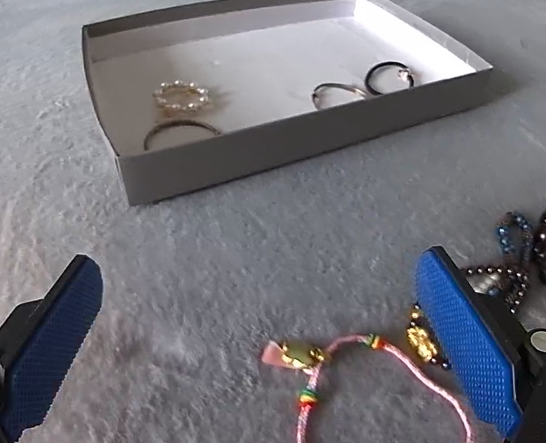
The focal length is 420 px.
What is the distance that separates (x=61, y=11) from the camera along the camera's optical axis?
40.3 centimetres

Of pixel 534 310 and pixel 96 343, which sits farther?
pixel 534 310

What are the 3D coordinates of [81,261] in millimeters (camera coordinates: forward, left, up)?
(104, 50, -12)

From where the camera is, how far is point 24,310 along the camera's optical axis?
8.3 centimetres

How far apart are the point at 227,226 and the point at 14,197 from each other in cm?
13.0

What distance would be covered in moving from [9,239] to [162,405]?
124mm

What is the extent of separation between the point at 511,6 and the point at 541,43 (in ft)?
0.501

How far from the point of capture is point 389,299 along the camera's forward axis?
19.5 cm

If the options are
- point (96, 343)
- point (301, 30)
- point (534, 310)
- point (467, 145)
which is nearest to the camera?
point (96, 343)

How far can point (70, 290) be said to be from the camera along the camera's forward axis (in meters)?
0.094

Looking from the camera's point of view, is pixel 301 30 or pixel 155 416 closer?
pixel 155 416

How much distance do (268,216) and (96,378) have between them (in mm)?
120

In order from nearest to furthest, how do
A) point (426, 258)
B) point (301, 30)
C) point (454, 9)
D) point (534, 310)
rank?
point (426, 258)
point (534, 310)
point (301, 30)
point (454, 9)

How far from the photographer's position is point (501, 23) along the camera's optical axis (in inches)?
18.77

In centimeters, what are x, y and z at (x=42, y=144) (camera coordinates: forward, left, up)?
(25.0, 15.6, 4.7)

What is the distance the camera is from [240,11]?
1.169ft

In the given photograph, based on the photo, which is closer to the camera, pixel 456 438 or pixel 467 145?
pixel 456 438

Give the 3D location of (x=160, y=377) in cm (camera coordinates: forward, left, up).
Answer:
(16.2, 4.5, -6.6)

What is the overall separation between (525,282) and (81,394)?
0.710ft

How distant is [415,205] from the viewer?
0.778 ft

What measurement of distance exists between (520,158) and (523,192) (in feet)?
0.133

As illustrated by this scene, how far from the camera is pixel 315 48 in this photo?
0.358m

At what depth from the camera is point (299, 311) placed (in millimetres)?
189
